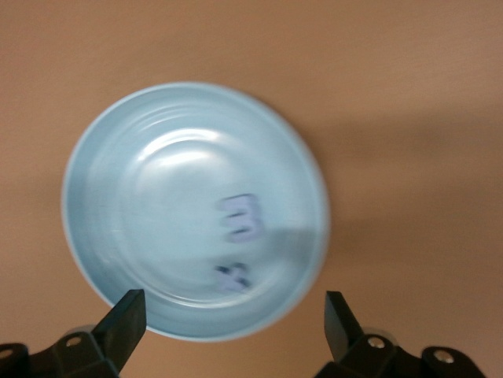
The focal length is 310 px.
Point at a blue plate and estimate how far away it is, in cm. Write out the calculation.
Location: (196, 204)
Opposite edges: (62, 211), (328, 211)
Size in the image = 328 − 62 = 266 px
Physical size ≈ 20.0 cm
Depth = focal length × physical size / size in the image = 310 × 20.0 / 266 = 23.3 cm
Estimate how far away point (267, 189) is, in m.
0.234
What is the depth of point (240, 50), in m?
0.222
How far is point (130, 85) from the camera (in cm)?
23.5
